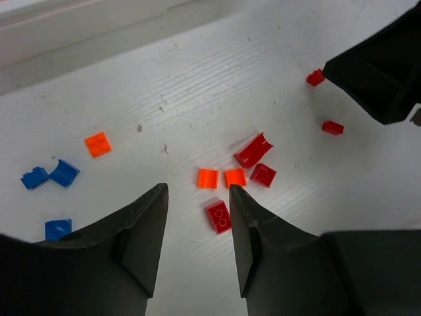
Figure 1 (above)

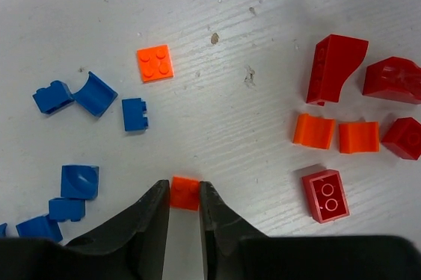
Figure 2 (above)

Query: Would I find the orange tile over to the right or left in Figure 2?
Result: right
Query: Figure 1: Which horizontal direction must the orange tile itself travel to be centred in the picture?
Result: right
